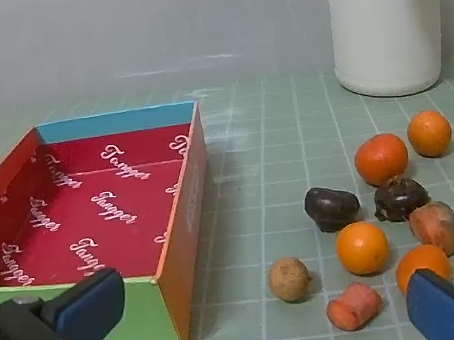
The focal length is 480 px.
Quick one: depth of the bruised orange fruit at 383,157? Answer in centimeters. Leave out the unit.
34.5
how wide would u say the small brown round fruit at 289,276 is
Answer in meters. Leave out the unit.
0.023
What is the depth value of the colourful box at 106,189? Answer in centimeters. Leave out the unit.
40.6
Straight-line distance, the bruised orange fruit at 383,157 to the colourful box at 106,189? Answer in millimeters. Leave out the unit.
236
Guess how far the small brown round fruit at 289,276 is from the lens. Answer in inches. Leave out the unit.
10.2
